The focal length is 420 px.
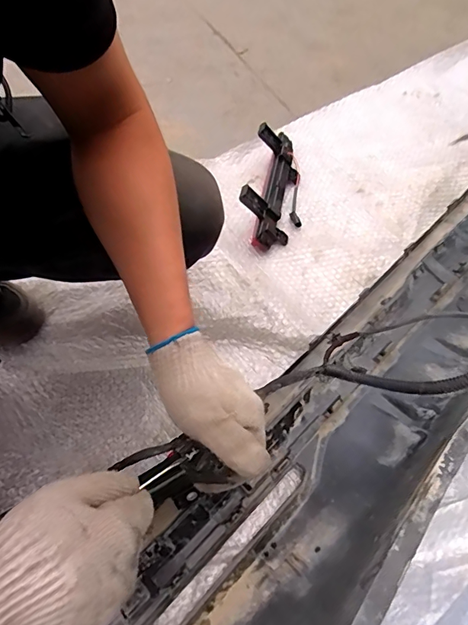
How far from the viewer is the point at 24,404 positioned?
1.873ft

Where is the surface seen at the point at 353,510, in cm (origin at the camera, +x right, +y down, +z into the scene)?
(13.9, 22.9, 48.7)

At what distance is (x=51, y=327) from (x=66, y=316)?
0.085 ft

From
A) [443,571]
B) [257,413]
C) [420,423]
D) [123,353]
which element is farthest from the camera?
[123,353]

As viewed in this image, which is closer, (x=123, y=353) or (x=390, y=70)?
(x=123, y=353)

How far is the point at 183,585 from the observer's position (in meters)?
0.467

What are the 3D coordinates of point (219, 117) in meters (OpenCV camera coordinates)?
(-0.033, -0.447, 0.962)

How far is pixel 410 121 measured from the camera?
0.970 m

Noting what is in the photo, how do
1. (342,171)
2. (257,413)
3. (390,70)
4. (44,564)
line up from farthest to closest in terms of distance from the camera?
(390,70) → (342,171) → (257,413) → (44,564)

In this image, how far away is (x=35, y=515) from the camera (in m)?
0.241

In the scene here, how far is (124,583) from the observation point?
0.834 ft

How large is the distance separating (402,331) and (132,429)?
412 millimetres

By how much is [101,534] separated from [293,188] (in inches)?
27.57

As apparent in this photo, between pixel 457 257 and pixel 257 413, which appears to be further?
pixel 457 257

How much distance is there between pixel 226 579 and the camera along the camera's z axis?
0.474 meters

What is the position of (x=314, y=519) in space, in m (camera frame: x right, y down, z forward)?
(0.096, 0.246, 0.501)

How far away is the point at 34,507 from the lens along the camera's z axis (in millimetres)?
245

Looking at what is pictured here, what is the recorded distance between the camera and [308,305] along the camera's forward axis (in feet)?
2.227

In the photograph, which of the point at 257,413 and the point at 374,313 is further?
the point at 374,313

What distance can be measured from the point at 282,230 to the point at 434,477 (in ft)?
1.668

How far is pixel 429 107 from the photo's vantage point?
102.1 centimetres

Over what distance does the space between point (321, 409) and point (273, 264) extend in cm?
26.5

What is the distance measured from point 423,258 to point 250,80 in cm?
64.0
